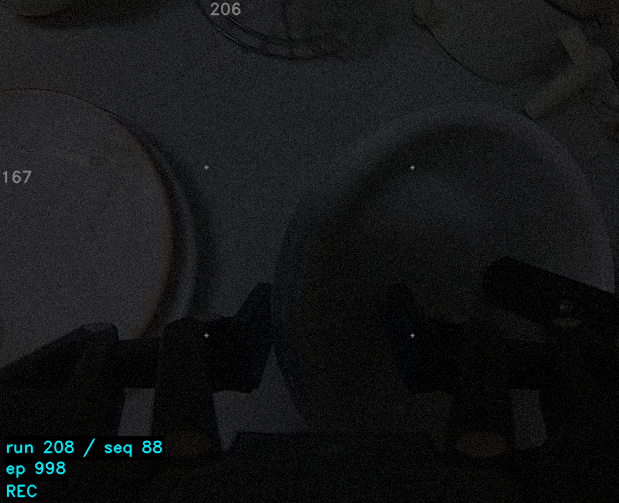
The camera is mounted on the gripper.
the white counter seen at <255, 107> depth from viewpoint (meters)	0.391
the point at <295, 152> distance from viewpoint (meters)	0.393
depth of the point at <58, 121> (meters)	0.283
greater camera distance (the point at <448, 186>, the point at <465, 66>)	point at <465, 66>
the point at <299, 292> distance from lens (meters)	0.121
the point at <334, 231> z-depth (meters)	0.124
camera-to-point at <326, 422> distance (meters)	0.128
